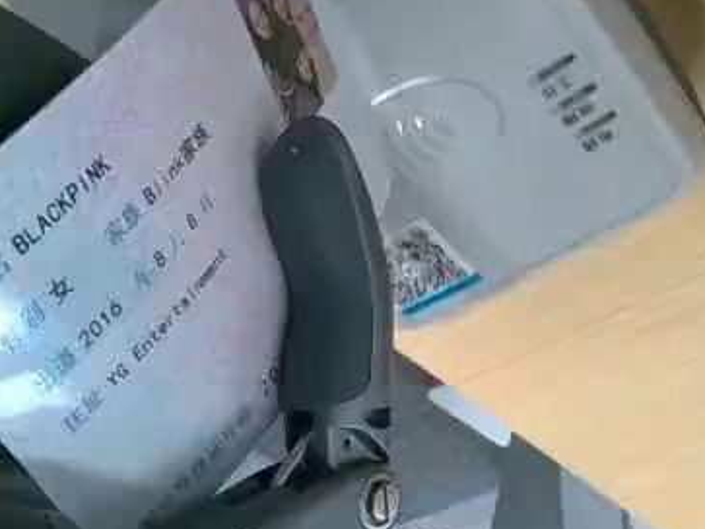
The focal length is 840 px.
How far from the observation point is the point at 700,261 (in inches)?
9.19

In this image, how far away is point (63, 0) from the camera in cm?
14.4

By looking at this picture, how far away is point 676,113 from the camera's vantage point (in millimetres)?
162

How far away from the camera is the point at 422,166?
16.8 centimetres

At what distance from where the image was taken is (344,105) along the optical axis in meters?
0.15

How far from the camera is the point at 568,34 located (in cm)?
14.7

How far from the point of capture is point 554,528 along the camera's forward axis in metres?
1.22

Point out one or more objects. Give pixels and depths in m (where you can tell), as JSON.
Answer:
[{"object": "white ID card", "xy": [105, 273]}, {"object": "white card sensor", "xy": [492, 72], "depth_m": 0.152}]

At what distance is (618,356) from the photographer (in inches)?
10.43
